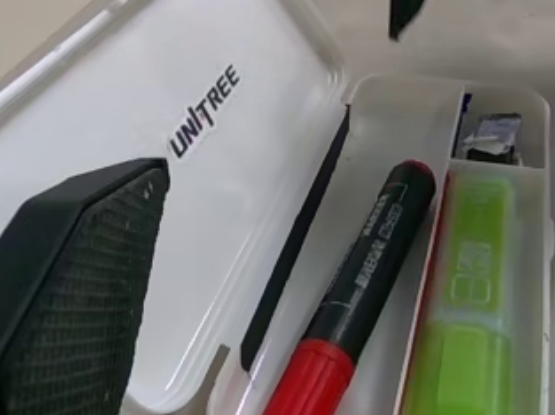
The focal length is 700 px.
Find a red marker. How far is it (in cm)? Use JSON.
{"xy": [300, 408], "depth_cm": 18.8}
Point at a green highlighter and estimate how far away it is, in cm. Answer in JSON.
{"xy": [458, 394], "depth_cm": 19.0}
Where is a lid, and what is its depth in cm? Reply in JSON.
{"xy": [210, 71], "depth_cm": 25.6}
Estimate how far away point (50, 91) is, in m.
0.19
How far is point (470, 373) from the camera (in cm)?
19.4
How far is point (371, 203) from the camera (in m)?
0.27
